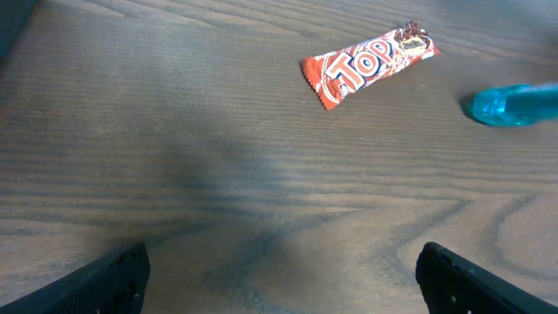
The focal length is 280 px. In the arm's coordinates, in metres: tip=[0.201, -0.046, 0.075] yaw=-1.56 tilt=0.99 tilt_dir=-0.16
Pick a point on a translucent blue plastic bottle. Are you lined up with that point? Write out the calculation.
Translucent blue plastic bottle: at (516, 105)
Where the gripper would land if lowered vertically: (240, 282)
Gap right in the picture ≈ 0.245 m
Gap up in the picture ≈ 0.159 m
Picture right, in the arm's axes = (cos(yaw), sin(yaw)) = (cos(-1.56), sin(-1.56)) = (0.011, -1.000)
Picture up, in the arm's axes = (-sin(yaw), cos(yaw)) = (1.000, 0.011)
Move = gap right * picture right + gap up * picture up = 0.245 * (0.011, -1.000) + 0.159 * (1.000, 0.011) = (0.162, -0.243) m
Goal = tip + move = (0.201, -0.046) + (0.162, -0.243) = (0.363, -0.289) m
Length of the move = sqrt(0.162^2 + (-0.243)^2) = 0.292 m
Lined up (within 0.02 m)? 0.292 >= 0.02, so no
